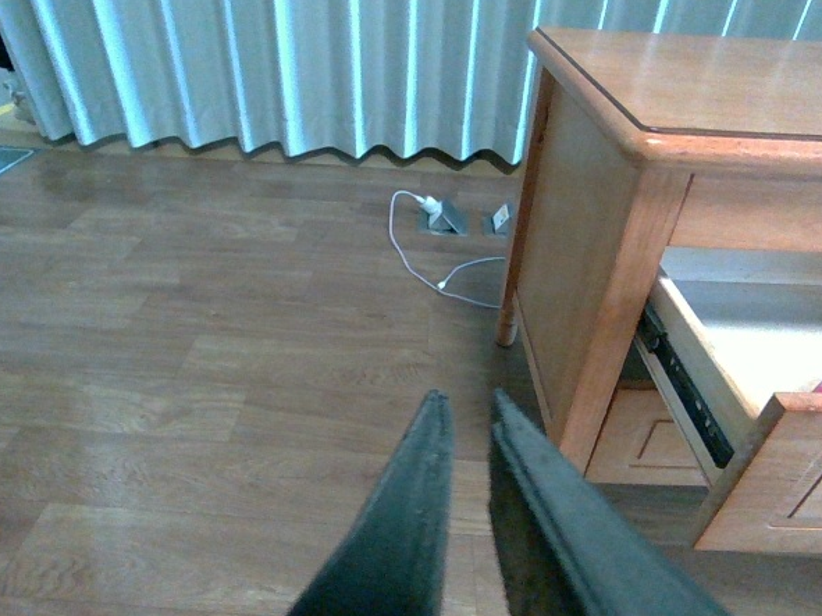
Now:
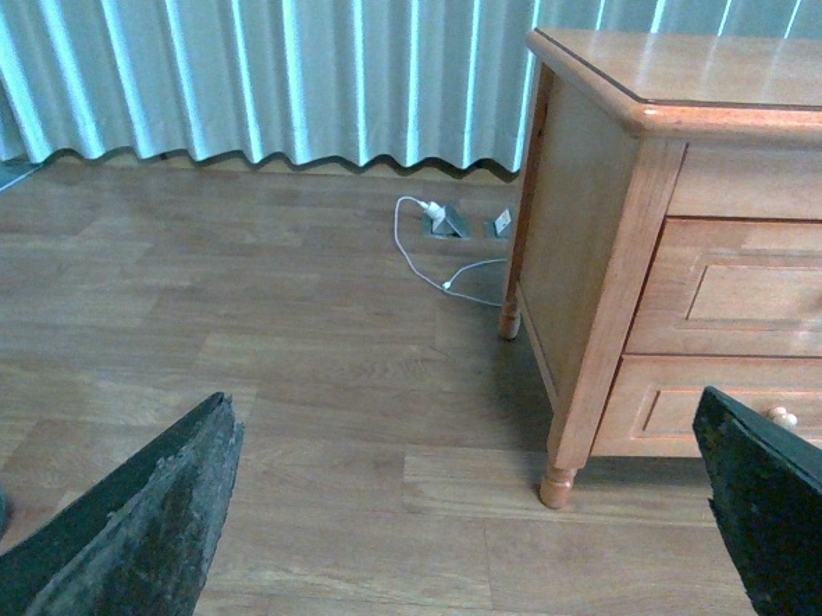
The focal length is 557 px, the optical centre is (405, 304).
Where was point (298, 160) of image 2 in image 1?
[292, 151]
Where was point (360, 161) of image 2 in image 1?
[357, 153]
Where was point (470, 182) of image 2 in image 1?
[469, 174]
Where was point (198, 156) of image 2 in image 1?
[192, 144]
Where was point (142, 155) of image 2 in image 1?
[134, 142]
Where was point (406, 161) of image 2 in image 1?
[403, 153]
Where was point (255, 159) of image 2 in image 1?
[248, 148]
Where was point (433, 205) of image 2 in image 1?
[429, 199]
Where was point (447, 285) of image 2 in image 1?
[441, 285]
